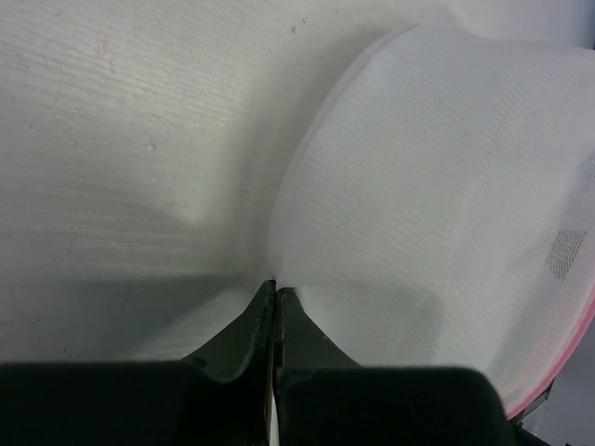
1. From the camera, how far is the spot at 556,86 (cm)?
Roughly 12.8 cm.
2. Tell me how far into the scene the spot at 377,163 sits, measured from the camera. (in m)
Roughly 0.140 m.
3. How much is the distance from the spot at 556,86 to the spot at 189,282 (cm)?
Roughly 15.2 cm.
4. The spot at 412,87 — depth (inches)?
Roughly 5.5 in.
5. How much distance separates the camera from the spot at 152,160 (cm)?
Roughly 11.9 cm.
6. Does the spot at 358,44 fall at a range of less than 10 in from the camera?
Yes.
